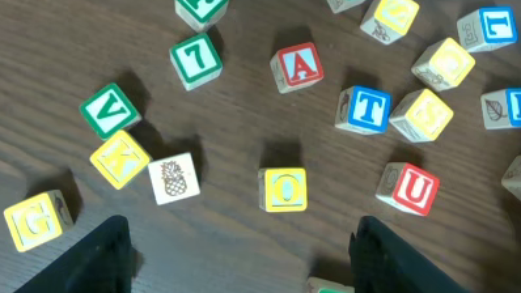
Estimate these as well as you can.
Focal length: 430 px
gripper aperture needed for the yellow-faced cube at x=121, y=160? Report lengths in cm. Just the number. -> 3.0
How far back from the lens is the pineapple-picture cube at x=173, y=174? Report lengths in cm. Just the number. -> 29.4
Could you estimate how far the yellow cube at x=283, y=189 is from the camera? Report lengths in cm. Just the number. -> 30.2
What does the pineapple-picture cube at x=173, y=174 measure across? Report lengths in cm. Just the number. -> 3.0
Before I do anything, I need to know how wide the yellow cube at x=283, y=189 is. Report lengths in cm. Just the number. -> 3.4
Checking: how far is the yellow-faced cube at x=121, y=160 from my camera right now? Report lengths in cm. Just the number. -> 29.2
